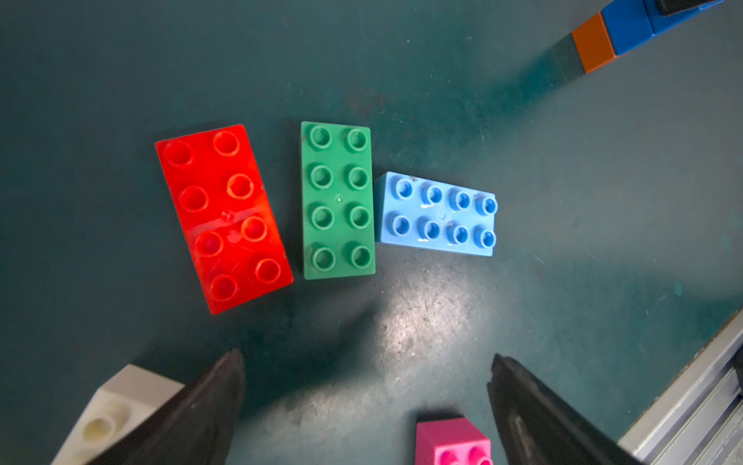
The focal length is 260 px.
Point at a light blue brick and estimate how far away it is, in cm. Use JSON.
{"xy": [434, 215], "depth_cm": 12.6}
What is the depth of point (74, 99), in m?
0.103
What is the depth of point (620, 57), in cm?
20.3
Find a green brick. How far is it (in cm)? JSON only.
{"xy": [336, 146], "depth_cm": 11.4}
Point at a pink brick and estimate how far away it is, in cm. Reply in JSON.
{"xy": [450, 443], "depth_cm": 12.1}
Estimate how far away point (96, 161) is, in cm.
10.3
